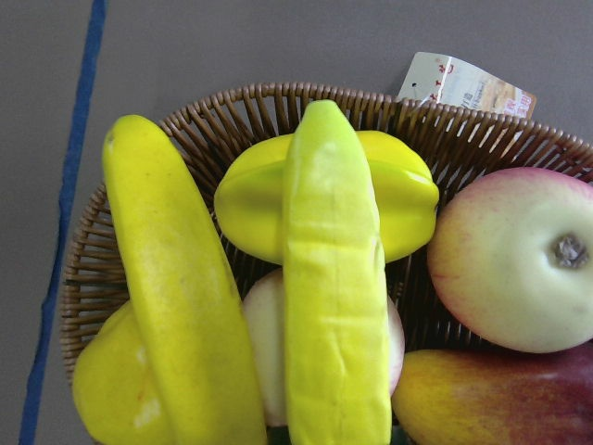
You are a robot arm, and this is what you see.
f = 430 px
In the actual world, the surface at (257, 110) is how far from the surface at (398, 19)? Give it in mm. About 104 mm
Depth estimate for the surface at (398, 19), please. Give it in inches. About 9.7 in
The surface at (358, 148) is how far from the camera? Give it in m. About 0.132 m
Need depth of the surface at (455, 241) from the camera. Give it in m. About 0.182 m
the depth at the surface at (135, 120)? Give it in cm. About 18.3 cm
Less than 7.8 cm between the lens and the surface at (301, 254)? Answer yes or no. No
